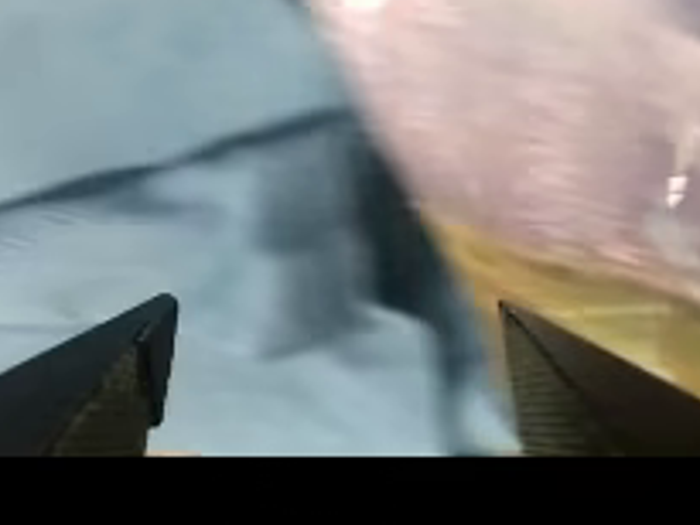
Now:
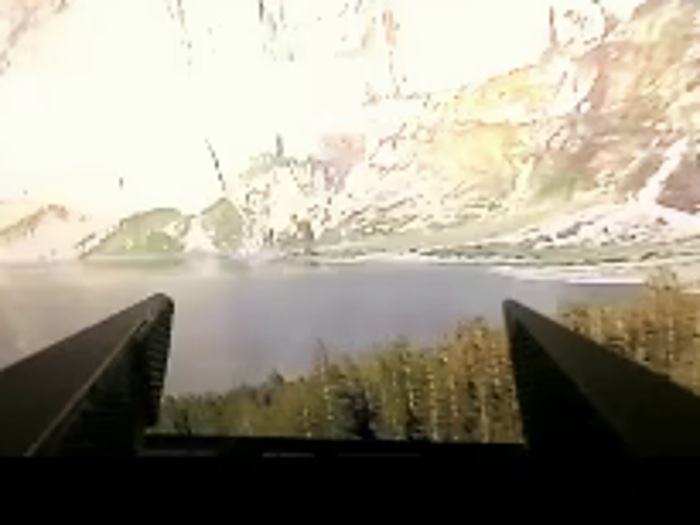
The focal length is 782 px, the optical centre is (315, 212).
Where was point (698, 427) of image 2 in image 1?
on the gripper
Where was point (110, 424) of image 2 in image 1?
on the gripper
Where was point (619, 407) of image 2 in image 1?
on the gripper
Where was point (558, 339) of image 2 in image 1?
on the gripper
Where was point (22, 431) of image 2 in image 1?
on the gripper
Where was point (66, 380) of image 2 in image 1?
on the gripper
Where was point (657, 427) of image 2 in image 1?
on the gripper
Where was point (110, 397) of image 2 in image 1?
on the gripper
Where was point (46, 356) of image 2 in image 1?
on the gripper
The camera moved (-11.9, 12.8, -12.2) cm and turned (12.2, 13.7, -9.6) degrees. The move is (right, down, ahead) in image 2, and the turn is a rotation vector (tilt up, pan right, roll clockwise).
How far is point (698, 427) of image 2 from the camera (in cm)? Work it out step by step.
In image 1: it moves with the camera, so can't triangulate
Depth by eye ≈ 10.7 cm
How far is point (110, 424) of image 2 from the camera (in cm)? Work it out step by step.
In image 1: it moves with the camera, so can't triangulate
Depth by eye ≈ 13.6 cm
